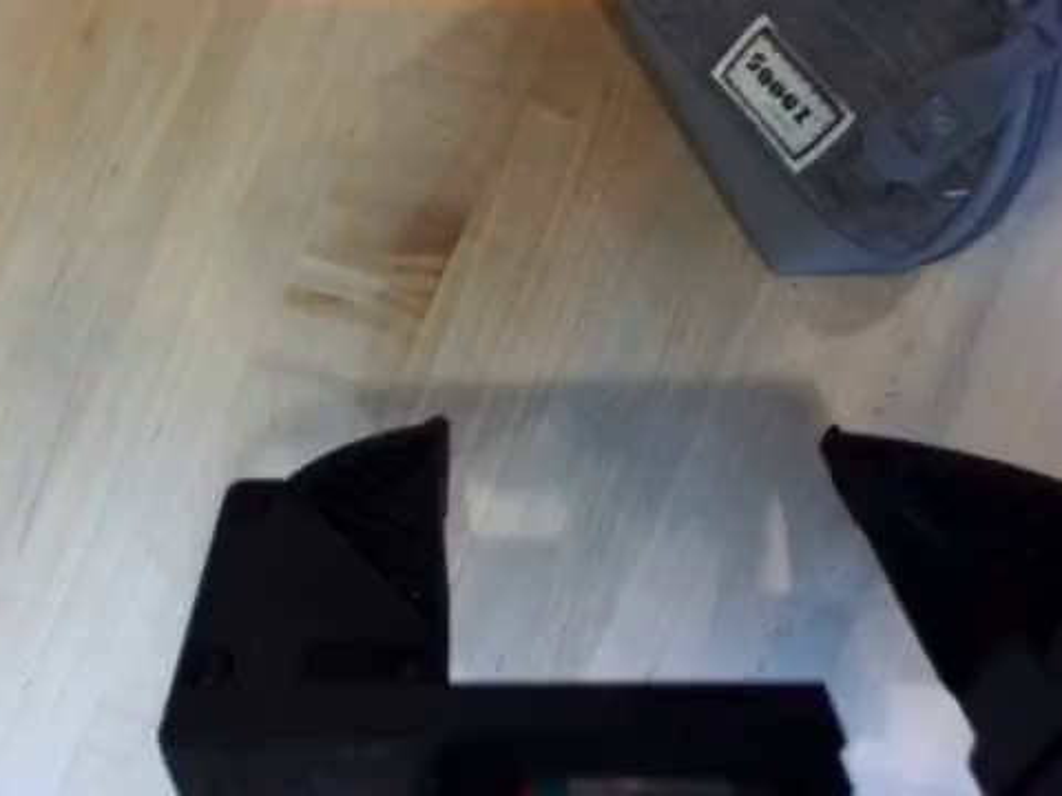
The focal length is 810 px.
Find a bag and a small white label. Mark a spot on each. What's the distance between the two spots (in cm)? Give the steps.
Bag: pixel (861, 107), depth: about 19.6 cm
Small white label: pixel (797, 111), depth: about 20.7 cm
Gap in the image plane: about 1.1 cm
Depth gap = 20.7 - 19.6 = 1.1 cm
Distance = sqrt(gap in the image plane^2 + depth gap^2) = sqrt(1.1^2 + 1.1^2) = 1.6 cm
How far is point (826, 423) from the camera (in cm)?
24.7
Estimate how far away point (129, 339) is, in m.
0.271
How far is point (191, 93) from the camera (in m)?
0.275
